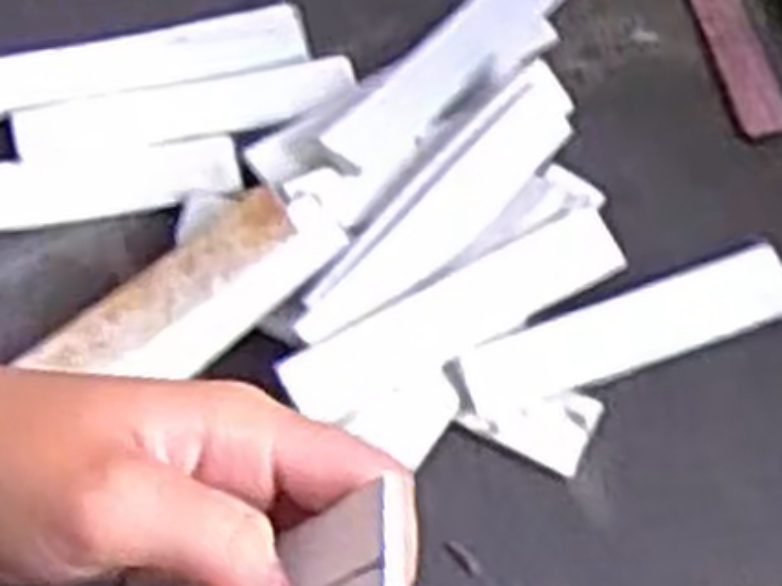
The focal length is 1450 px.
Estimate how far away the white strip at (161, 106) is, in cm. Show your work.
Edges: (13, 143), (351, 84)
True size ≈ 10.8 cm
Size in the image = sqrt((351 - 13)^2 + (143 - 84)^2) = 343 px
Distance from the camera = focal length * true size / size in the image = 1450 * 10.8 / 343 = 45.7 cm
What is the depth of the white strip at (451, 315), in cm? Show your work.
Edges: (292, 403), (613, 235)
True size ≈ 10.6 cm
Size in the image = sqrt((613 - 292)^2 + (403 - 235)^2) = 362 px
Distance from the camera = focal length * true size / size in the image = 1450 * 10.6 / 362 = 42.5 cm
